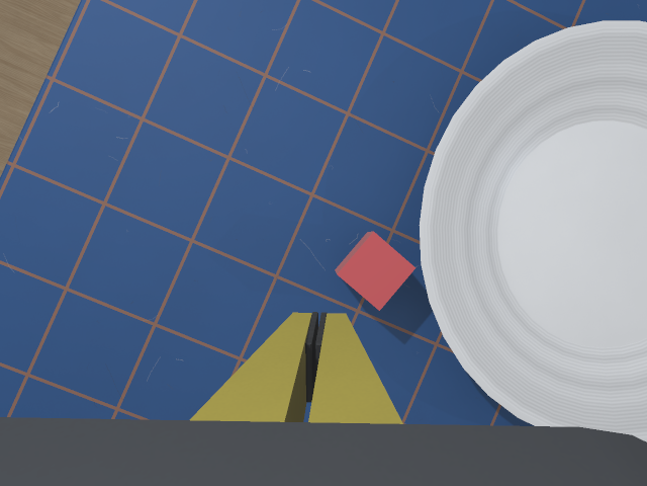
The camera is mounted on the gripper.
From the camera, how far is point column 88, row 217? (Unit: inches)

9.0 inches.

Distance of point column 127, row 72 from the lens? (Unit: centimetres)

It's roughly 22.8 centimetres from the lens.

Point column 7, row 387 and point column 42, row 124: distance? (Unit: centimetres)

Just about 13.0 centimetres.

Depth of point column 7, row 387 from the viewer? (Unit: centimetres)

23.0 centimetres.

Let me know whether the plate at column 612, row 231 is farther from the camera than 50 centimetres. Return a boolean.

False

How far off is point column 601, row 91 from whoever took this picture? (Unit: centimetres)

Roughly 22.1 centimetres from the viewpoint.

